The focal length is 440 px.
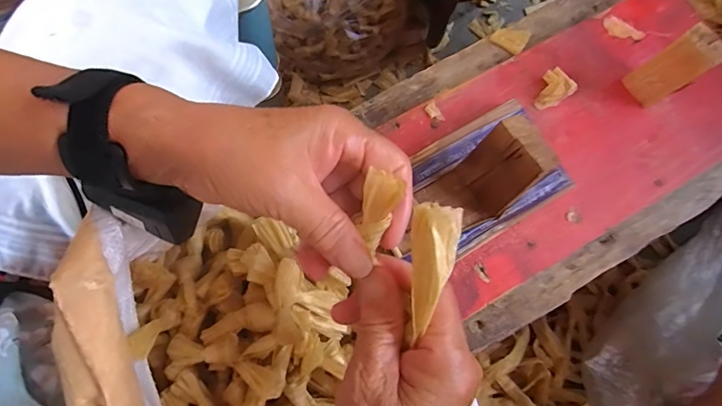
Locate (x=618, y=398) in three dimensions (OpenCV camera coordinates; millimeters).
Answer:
(348, 264, 624)

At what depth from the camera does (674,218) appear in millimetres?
387

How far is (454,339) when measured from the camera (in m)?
0.208

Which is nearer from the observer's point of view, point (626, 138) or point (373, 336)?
point (373, 336)

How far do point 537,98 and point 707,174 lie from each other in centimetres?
16.1

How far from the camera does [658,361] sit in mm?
683

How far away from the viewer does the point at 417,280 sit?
204mm

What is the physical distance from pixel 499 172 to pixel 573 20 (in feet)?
0.725

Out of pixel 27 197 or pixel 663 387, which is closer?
pixel 27 197

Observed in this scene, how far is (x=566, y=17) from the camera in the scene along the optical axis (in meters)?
0.430

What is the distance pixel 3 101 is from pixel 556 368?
726 mm

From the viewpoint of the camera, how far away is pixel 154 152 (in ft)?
0.682

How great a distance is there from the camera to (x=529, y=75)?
0.395 metres

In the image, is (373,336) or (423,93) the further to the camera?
(423,93)

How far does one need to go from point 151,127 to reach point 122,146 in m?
0.021

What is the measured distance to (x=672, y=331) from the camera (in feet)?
2.329

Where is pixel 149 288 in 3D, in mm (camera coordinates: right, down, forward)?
(-158, 64, 325)

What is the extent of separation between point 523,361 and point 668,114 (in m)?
0.419

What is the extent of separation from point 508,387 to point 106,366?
0.570m

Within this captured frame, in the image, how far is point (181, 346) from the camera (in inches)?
12.43

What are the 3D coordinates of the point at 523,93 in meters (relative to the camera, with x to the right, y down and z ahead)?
(0.141, -0.096, 0.394)

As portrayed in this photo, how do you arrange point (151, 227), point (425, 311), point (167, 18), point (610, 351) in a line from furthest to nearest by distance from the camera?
point (610, 351) → point (167, 18) → point (151, 227) → point (425, 311)

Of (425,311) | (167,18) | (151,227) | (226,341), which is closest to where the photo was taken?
(425,311)
